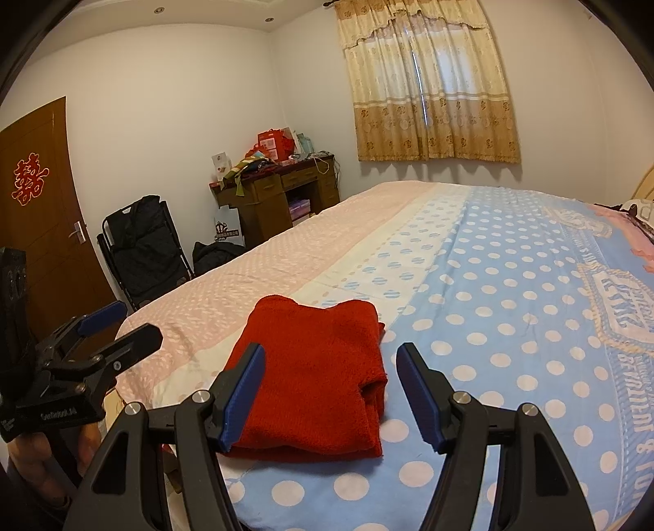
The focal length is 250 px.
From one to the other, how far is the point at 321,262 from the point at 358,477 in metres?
0.489

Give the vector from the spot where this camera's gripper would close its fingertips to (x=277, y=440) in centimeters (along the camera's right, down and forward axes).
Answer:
(-4.6, 9.8, 5.2)

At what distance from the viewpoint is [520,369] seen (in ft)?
0.782

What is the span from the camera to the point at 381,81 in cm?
171.2

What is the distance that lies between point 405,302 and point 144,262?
1.804m

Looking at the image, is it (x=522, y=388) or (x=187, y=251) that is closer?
(x=522, y=388)

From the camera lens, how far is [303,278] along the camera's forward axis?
555 mm

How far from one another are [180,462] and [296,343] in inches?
9.56

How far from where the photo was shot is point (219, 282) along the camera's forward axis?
0.594 meters

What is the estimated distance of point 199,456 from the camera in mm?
49

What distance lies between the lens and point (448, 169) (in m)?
1.908

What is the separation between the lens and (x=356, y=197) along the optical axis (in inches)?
47.14

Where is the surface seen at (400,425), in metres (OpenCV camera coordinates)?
(0.072, 0.146, 0.221)

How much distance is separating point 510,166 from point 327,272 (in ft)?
6.723

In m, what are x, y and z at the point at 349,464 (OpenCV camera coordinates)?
(0.019, 0.171, 0.192)

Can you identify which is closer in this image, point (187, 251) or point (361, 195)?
point (361, 195)

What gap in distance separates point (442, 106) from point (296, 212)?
1.624 metres

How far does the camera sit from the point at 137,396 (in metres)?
0.272

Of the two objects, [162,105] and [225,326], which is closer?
[225,326]

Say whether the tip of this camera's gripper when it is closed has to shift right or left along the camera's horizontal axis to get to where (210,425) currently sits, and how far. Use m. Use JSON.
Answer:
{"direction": "left", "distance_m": 0.039}

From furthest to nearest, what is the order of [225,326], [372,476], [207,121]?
[207,121] → [225,326] → [372,476]

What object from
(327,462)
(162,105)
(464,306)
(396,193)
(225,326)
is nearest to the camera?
(327,462)

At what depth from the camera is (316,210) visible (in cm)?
246.0

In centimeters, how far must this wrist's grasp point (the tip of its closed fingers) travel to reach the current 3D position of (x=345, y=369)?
10.8

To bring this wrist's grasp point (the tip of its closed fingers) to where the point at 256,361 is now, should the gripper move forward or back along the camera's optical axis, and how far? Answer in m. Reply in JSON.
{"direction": "back", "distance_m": 0.025}

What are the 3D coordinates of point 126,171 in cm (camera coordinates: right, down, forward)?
(-154.6, -84.6, 131.1)

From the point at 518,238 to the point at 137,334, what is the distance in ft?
2.576
